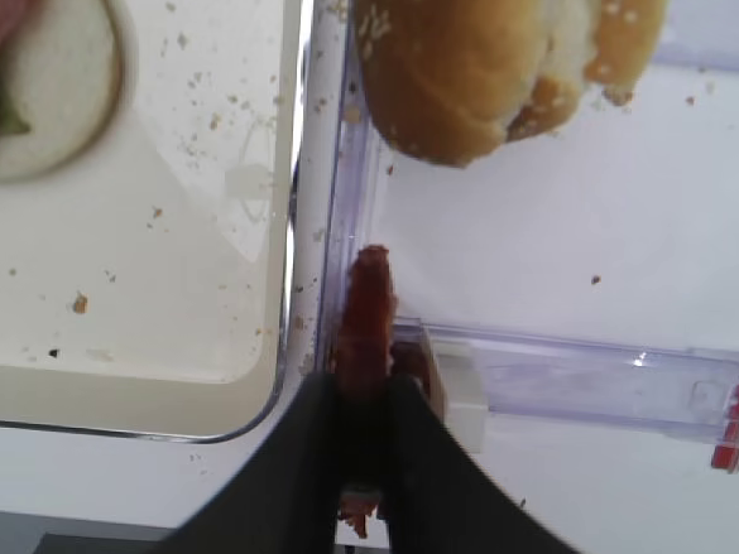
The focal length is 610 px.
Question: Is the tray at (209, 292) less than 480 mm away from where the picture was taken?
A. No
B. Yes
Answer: B

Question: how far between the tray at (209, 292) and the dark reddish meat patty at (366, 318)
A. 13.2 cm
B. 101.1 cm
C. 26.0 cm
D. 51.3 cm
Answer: A

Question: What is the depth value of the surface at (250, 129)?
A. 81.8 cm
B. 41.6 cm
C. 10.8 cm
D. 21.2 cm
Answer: D

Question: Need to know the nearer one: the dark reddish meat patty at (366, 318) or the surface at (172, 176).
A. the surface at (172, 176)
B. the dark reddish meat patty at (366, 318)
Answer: B

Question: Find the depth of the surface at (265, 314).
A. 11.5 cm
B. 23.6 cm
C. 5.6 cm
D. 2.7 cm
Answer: B

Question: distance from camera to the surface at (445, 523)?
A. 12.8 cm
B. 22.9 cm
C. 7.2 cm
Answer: C

